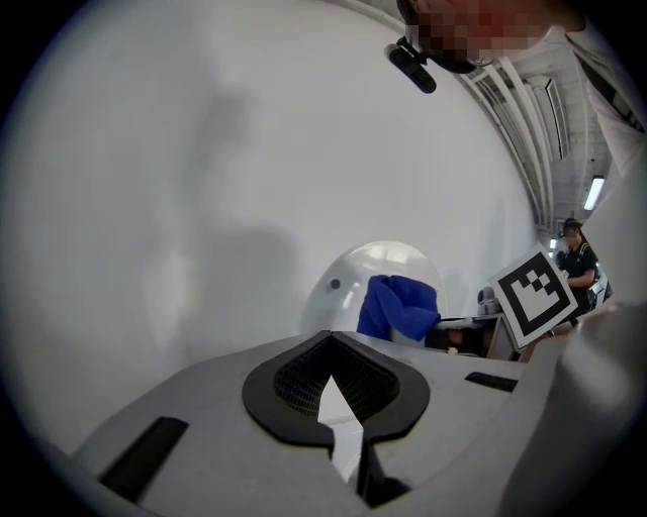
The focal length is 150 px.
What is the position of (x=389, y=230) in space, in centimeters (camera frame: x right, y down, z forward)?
(26.2, -11.4, 60.4)

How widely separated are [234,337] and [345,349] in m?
0.61

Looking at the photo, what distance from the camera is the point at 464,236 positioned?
0.79 metres

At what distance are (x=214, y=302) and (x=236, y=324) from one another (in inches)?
4.49

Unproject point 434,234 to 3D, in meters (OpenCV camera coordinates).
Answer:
(0.555, -0.120, 0.691)

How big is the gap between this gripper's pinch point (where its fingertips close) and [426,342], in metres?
0.10

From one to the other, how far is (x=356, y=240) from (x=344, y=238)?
1.99 inches

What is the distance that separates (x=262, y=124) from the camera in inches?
15.41

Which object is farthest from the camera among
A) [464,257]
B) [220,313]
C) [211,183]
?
[464,257]

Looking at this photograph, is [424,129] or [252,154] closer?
[252,154]

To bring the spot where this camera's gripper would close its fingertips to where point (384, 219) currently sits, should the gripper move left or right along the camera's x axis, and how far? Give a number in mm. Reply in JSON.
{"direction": "right", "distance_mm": 227}

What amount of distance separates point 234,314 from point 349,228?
529mm

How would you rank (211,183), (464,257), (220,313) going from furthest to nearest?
(464,257), (220,313), (211,183)

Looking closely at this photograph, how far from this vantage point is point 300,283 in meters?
0.54

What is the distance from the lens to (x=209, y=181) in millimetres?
383

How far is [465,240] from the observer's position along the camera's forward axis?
2.613 feet

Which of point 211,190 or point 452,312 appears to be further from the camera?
point 452,312

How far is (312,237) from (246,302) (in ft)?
1.08

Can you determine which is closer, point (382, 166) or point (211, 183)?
point (211, 183)

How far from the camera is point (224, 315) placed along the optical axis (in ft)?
1.57

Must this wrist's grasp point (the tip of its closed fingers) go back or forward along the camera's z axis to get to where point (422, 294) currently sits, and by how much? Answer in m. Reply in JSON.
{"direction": "forward", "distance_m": 0.065}

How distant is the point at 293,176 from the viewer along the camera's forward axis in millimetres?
460

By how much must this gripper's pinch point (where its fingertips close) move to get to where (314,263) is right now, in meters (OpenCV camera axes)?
(-0.050, -0.035, 0.428)

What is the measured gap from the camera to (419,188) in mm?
613

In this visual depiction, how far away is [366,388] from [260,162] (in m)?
0.57

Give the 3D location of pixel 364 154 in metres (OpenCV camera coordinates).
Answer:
(0.145, -0.396, 0.513)

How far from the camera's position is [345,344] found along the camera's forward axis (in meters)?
0.09
